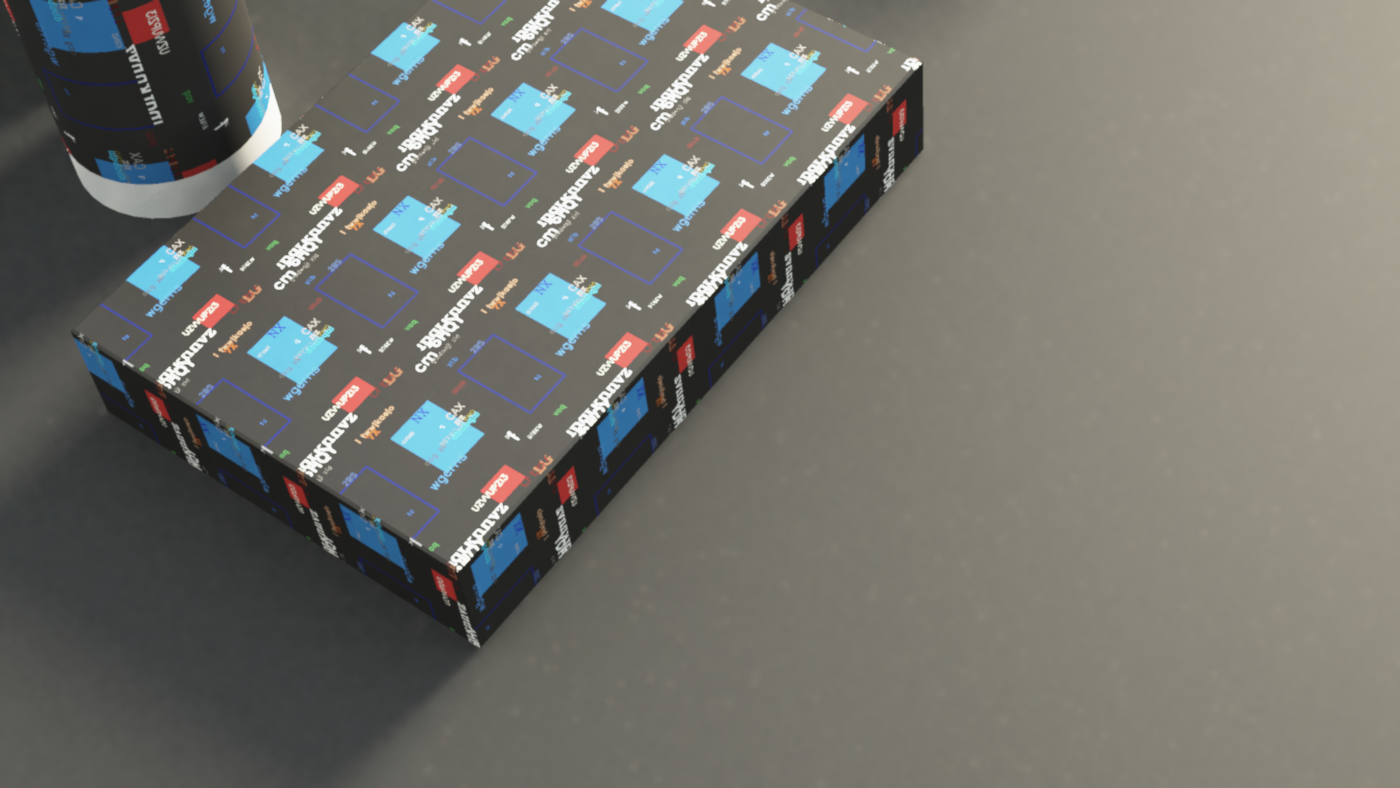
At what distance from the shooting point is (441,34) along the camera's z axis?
27.45 inches

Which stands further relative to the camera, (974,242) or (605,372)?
(974,242)

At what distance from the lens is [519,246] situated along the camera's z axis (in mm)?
647

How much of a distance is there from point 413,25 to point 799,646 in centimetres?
22.0

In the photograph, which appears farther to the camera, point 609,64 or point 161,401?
point 609,64

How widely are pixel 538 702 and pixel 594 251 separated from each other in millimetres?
121

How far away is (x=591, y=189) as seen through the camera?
65.7 centimetres

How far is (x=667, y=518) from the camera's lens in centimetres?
63.6

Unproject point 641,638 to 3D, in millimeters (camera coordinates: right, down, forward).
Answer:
(-15, 62, 615)

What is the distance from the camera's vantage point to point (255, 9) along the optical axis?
764mm

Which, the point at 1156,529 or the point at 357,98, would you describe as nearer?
the point at 1156,529

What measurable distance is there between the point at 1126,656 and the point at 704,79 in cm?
20.1

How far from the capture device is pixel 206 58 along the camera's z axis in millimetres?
677

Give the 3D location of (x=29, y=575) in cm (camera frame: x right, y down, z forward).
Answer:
(-17.7, 4.8, 64.1)

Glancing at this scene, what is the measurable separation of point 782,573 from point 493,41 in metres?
0.182

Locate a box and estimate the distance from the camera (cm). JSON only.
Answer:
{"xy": [502, 274], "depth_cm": 64.1}

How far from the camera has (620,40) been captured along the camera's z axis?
0.690 meters

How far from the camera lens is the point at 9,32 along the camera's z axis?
76.6cm
